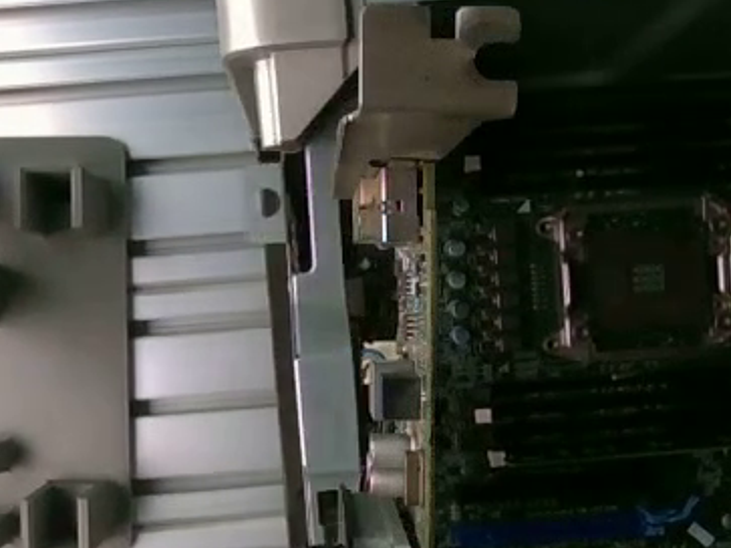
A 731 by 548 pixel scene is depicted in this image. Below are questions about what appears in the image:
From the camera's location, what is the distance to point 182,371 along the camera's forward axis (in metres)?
0.391

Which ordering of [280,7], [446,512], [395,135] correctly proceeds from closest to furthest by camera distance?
[395,135] → [280,7] → [446,512]

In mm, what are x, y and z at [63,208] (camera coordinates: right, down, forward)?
(-145, -31, 379)

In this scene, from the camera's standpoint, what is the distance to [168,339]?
0.391 metres

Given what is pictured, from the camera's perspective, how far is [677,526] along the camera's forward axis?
1.245 feet

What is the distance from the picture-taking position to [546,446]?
37.1 cm

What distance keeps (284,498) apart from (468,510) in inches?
3.49

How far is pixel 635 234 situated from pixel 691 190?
1.37 inches

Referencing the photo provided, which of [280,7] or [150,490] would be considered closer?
[280,7]

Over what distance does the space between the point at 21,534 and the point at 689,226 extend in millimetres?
359

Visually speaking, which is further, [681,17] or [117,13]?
[117,13]

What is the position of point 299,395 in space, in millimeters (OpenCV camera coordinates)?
(-19, 35, 227)

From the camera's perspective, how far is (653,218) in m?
0.386

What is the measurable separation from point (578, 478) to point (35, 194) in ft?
0.940

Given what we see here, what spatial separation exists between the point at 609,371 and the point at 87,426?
0.838 ft

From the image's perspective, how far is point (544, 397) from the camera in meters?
0.376

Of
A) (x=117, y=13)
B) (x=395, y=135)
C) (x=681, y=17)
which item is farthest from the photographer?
(x=117, y=13)

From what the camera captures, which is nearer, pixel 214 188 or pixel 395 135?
pixel 395 135

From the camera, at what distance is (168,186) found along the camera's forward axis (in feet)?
1.298

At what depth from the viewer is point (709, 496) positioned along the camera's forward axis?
38.2 centimetres

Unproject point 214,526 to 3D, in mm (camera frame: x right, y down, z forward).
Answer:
(-76, 127, 386)

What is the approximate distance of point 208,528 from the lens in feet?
1.267

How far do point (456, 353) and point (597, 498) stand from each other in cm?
9.8
